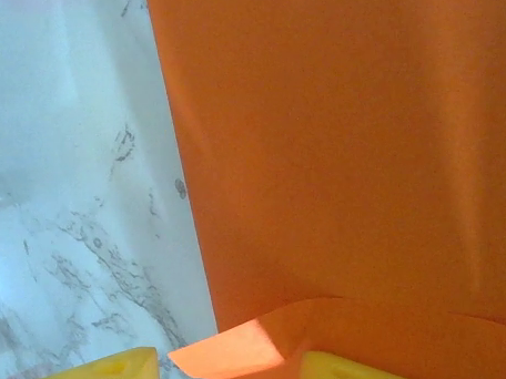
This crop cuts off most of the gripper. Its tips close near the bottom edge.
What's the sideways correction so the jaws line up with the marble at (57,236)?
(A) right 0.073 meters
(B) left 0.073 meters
B

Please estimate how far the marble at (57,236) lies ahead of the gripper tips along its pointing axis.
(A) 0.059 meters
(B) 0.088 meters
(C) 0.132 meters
B

